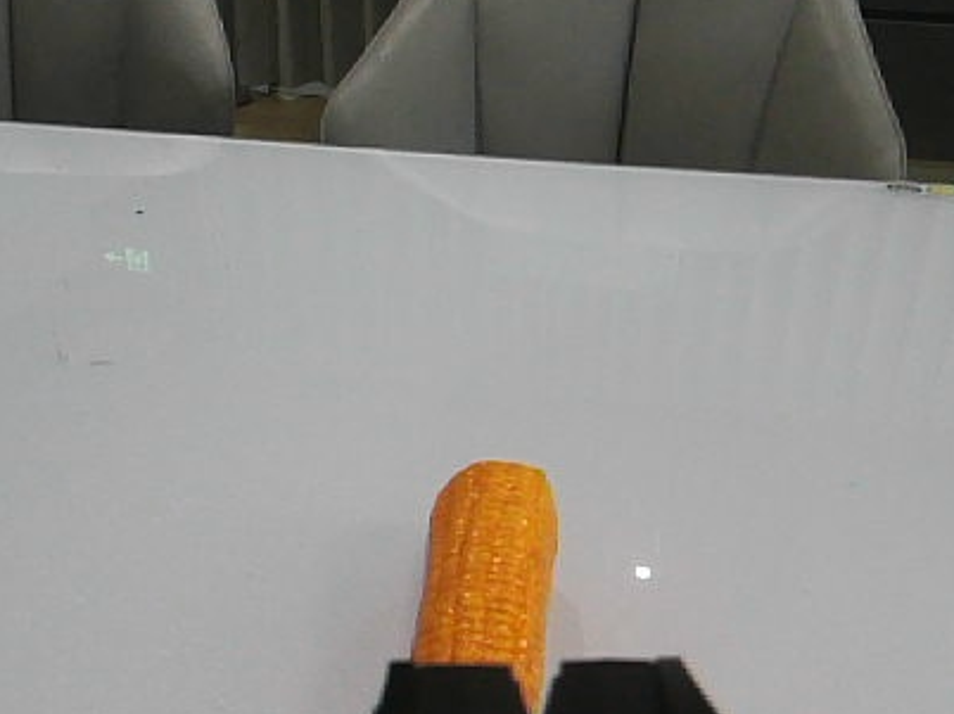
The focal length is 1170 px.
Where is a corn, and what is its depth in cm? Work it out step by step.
Pixel: (485, 563)
Endpoints: (426, 578), (553, 594)
Size in the image = √((553 - 426)² + (594 - 578)²) = 128 px
True size ≈ 3.9 cm
Distance = focal length × true size / size in the image = 1170 × 3.9 / 128 = 35.6 cm
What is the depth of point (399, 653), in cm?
38.2
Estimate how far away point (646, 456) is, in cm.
50.2
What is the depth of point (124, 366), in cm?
55.5
